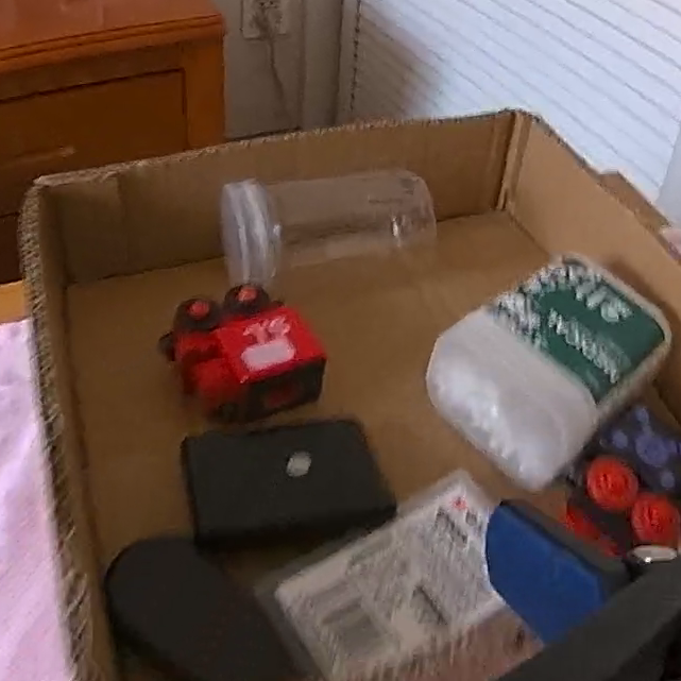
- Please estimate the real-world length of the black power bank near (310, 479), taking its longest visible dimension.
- around 6.7 cm
